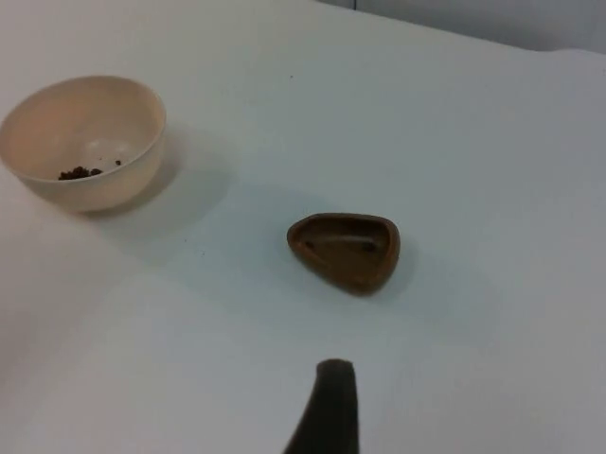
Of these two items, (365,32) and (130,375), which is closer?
(130,375)

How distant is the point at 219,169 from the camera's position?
0.568 meters

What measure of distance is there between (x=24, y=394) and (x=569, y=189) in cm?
48.8

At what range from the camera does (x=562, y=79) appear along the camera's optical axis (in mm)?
653

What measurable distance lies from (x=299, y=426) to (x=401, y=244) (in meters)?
0.184

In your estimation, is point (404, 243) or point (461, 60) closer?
point (404, 243)

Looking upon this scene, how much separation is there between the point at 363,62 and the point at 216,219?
0.291 m

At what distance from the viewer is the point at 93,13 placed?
2.534 ft

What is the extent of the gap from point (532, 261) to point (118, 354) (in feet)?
1.115

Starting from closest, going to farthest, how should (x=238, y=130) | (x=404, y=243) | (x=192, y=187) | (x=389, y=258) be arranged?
(x=389, y=258), (x=404, y=243), (x=192, y=187), (x=238, y=130)

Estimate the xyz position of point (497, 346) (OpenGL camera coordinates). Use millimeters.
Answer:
(145, -77, -432)

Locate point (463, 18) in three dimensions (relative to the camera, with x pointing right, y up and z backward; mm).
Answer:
(203, 283, -732)

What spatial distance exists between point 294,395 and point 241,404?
0.038 metres

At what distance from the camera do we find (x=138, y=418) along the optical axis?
1.321ft

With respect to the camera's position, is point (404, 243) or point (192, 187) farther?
point (192, 187)

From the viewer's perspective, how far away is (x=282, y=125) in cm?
61.2

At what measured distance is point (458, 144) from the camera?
585mm

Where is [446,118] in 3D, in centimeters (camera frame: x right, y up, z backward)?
(15.3, 13.2, -61.3)

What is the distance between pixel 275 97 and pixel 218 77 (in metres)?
0.079

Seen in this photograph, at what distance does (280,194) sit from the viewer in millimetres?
544

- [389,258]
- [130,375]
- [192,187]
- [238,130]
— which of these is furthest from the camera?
[238,130]

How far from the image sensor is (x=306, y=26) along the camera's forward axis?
29.21 inches

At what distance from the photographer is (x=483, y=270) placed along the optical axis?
479 mm
